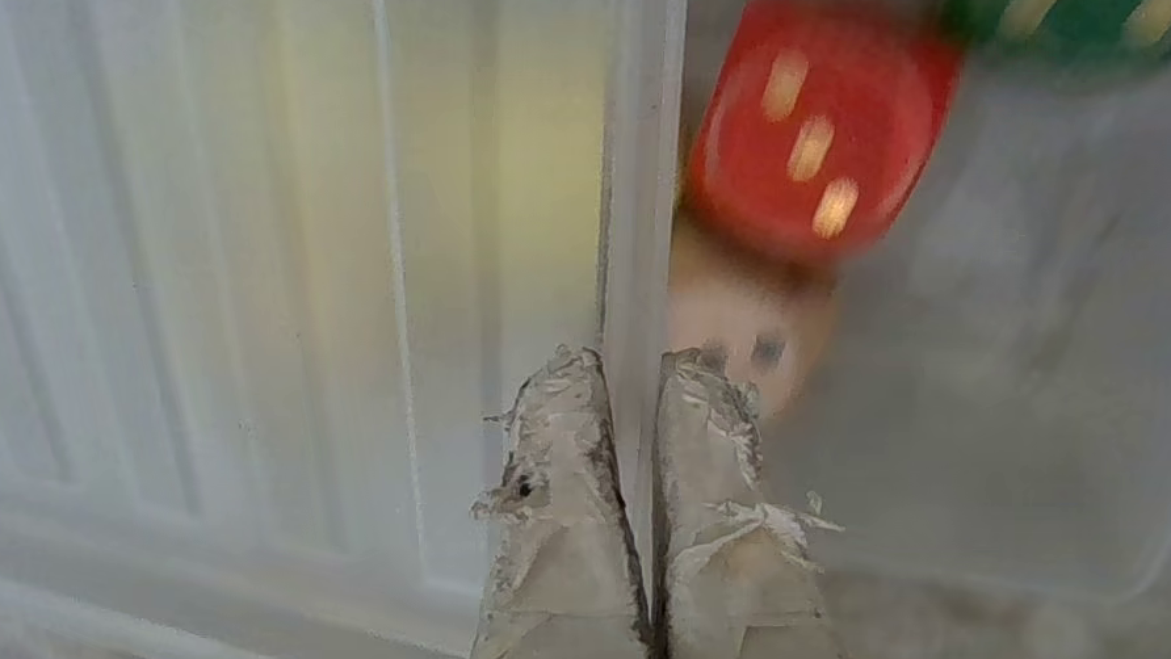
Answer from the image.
I'd like to know the width of the dice at pixel (835, 83). -> 4.7 centimeters
How far does the dice at pixel (835, 83) lie from the point of view of this shot? -> 17.7 centimeters
